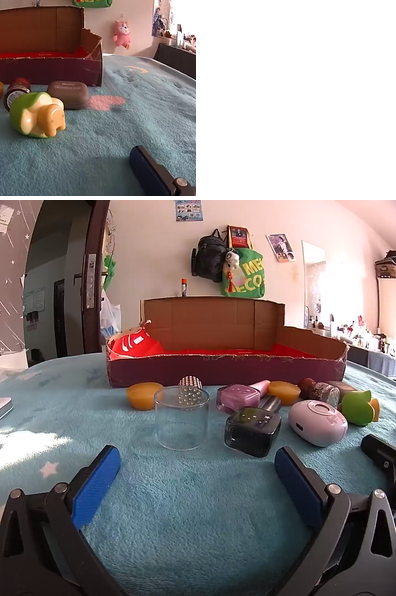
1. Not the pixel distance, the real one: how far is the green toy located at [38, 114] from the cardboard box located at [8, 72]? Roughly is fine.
approximately 13 cm
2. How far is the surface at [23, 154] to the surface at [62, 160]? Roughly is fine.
approximately 3 cm
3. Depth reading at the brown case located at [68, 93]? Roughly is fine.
approximately 17 cm
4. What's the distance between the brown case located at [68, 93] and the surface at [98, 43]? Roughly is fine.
approximately 9 cm
